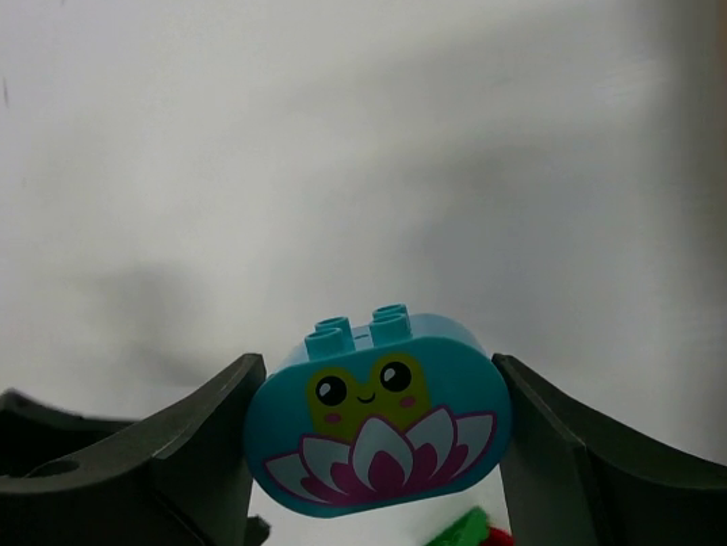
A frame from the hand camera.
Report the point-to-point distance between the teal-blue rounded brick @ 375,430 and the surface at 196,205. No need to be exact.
24 cm
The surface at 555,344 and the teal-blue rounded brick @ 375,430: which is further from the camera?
the surface at 555,344
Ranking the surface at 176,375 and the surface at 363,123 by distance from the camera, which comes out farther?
the surface at 176,375
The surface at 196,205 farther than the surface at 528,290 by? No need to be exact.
9 cm
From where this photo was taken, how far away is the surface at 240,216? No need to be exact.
31 cm
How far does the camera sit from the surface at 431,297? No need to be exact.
26 cm
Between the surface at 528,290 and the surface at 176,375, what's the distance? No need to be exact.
27 cm
